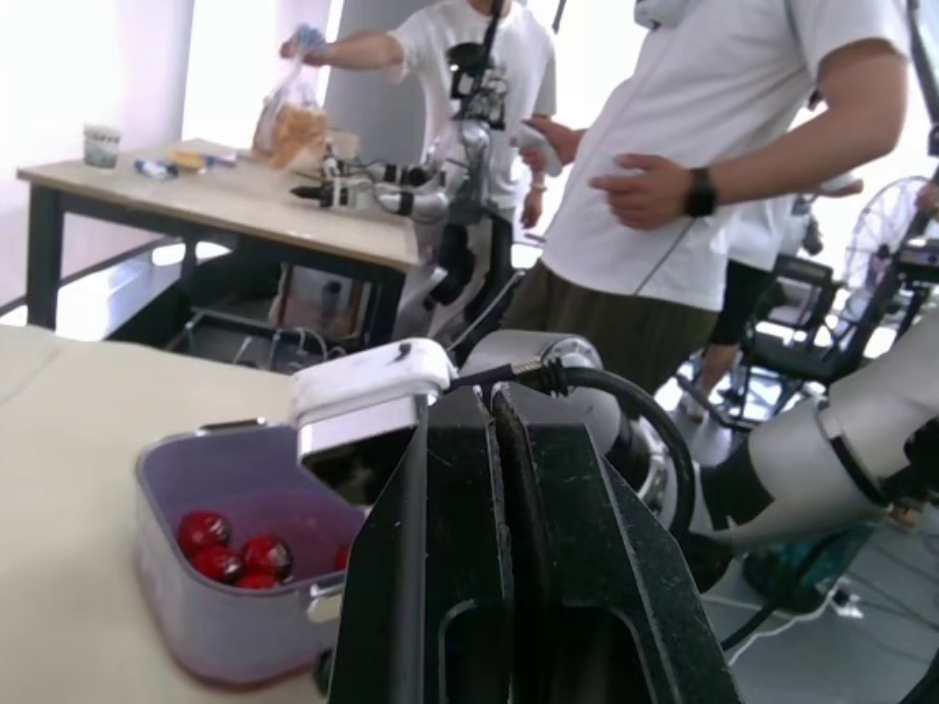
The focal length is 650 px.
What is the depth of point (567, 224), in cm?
106.3
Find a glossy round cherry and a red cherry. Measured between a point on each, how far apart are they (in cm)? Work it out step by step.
Glossy round cherry: at (268, 555), depth ~ 36.5 cm
Red cherry: at (214, 562), depth ~ 36.0 cm
Offset in the image plane ~ 2.9 cm
Depth offset = 36.5 - 36.0 = 0.5 cm
Straight-line distance = sqrt(offset in the image plane**2 + depth offset**2) = sqrt(2.9**2 + 0.5**2) = 2.9 cm
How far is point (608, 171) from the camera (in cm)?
100.2
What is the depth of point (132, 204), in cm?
120.9
